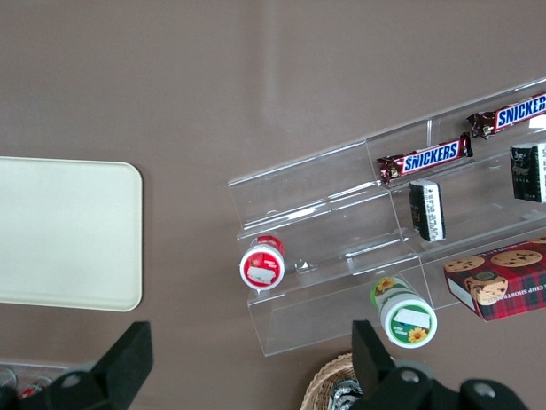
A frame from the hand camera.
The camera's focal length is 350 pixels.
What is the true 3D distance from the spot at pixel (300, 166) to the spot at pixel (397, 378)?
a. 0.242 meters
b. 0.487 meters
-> b
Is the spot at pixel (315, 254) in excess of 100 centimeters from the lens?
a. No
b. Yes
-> a
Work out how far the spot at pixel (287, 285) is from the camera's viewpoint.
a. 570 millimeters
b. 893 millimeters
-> a
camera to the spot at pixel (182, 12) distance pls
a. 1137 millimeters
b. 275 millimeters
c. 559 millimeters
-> c
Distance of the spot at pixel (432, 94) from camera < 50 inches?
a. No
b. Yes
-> b
